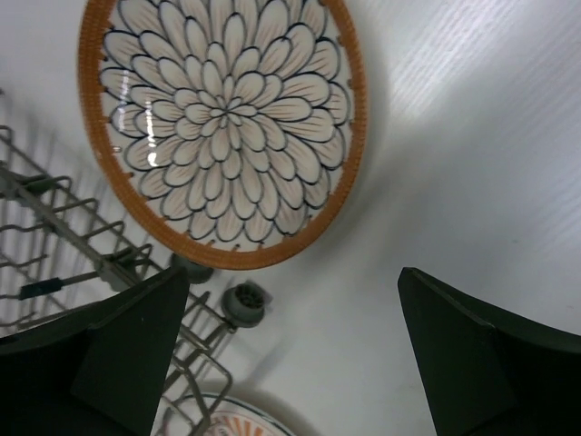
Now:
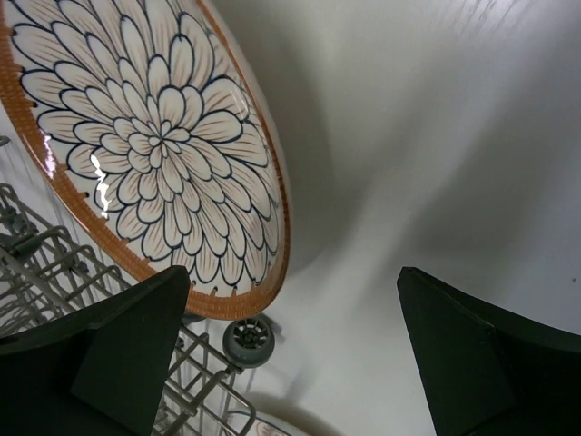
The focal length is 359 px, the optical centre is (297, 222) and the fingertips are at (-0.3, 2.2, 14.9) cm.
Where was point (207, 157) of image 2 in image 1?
[266, 132]
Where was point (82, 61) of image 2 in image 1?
[170, 36]
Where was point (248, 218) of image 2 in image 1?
[287, 186]
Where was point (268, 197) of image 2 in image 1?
[320, 167]
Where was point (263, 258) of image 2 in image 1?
[301, 216]
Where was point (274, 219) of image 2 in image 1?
[325, 183]
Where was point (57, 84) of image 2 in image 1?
[135, 48]
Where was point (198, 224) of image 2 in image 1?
[228, 191]
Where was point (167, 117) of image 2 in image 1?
[241, 95]
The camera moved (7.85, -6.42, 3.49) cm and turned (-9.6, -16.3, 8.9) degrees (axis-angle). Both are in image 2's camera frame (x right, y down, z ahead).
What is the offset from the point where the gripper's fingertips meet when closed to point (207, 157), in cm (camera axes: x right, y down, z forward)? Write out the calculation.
In image 1: (266, 132)
Lens distortion: small
Without the rotation = (266, 132) rotated by (9.6, 16.3, -8.9) degrees = (351, 61)
Shift in x = 351 - 207 = 144 px
Pixels from centre = 351 - 297 = 54 px
Depth = (focal length * move right - pixels from centre * move ahead) / shift = (359 * 7.85 - 54 * 3.49) / 144 = (2818.15 - 188.46) / 144 = 2629.69 / 144 = 18.3 cm
Right of the camera = (x - centre x) * depth / focal length = (207 - 297) * 18.3 / 359 = -4.6 cm
Down from the camera = (y - centre y) * depth / focal length = (157 - 222) * 18.3 / 359 = -3.3 cm
From the fingertips = (right, down, depth) - fingertips = (-4.6, -3.3, 18.3) - (-0.3, 2.2, 14.9) = (-4.3, -5.5, 3.4) cm
Would the fingertips close on that exact spot? no
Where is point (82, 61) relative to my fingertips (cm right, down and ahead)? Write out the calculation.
In image 1: (170, 36)
Lens distortion: small
Without the rotation = (170, 36) rotated by (9.6, 16.3, -8.9) degrees = (238, -15)
Shift in x = 238 - 82 = 156 px
Pixels from centre = 238 - 297 = -59 px
Depth = (focal length * move right - pixels from centre * move ahead) / shift = (359 * 7.85 - (-59) * 3.49) / 156 = (2818.15 - (-205.91)) / 156 = 3024.06 / 156 = 19.4 cm
Right of the camera ~ -11.8 cm
Down from the camera ~ -8.8 cm
From the fingertips = (right, down, depth) - fingertips = (-11.8, -8.8, 19.4) - (-0.3, 2.2, 14.9) = (-11.5, -11.0, 4.5) cm
Would the fingertips close on that exact spot? no
